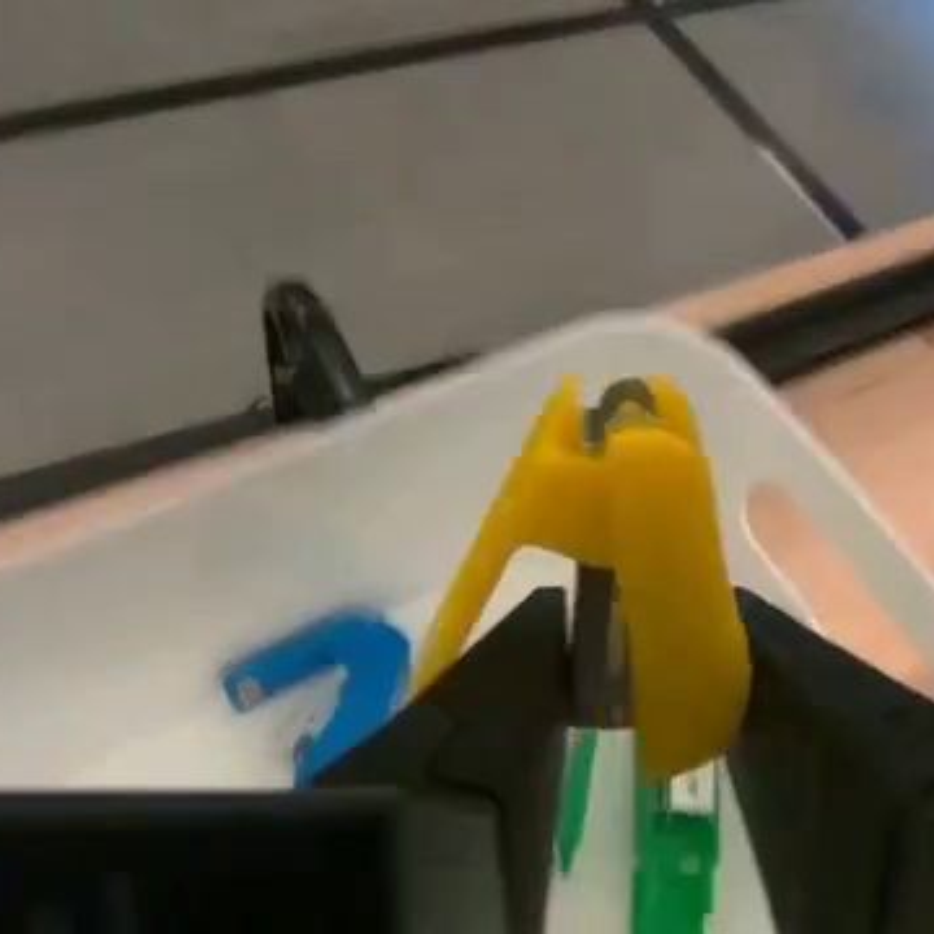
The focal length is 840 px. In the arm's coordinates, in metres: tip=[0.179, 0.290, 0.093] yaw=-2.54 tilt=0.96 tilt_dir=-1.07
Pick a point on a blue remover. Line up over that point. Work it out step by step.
Blue remover: pixel (351, 660)
Where the gripper would land: (646, 621)
Gap right in the image ≈ -0.048 m
Gap up in the image ≈ 0.027 m, after correcting for the viewing angle (in raw pixels, the point is below the landing spot)
Image right, in the arm's axes = (cos(yaw), sin(yaw)) = (cos(-2.54), sin(-2.54)) = (-0.824, -0.566)
Image up, in the arm's axes = (-sin(yaw), cos(yaw)) = (0.566, -0.824)
Move = gap right * image right + gap up * image up = -0.048 * (-0.824, -0.566) + 0.027 * (0.566, -0.824) = (0.055, 0.005) m
Target = tip + move = (0.179, 0.290) + (0.055, 0.005) = (0.234, 0.295) m
Distance to move = sqrt(0.055^2 + 0.005^2) = 0.055 m
Already lined up (within 0.02 m)? 0.055 >= 0.02, so no
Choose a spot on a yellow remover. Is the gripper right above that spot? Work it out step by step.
Yellow remover: pixel (610, 585)
Where the gripper would land: (646, 621)
Gap right in the image ≈ -0.009 m
Gap up in the image ≈ -0.006 m, after correcting for the viewing angle (in raw pixels, the point is above the landing spot)
Image right, in the arm's axes = (cos(yaw), sin(yaw)) = (cos(-2.54), sin(-2.54)) = (-0.824, -0.566)
Image up, in the arm's axes = (-sin(yaw), cos(yaw)) = (0.566, -0.824)
Move = gap right * image right + gap up * image up = -0.009 * (-0.824, -0.566) + (-0.006) * (0.566, -0.824) = (0.004, 0.010) m
Target = tip + move = (0.179, 0.290) + (0.004, 0.010) = (0.183, 0.300) m
Distance to move = sqrt(0.004^2 + 0.010^2) = 0.011 m
Lined up (within 0.02 m)? 0.011 < 0.02, so yes
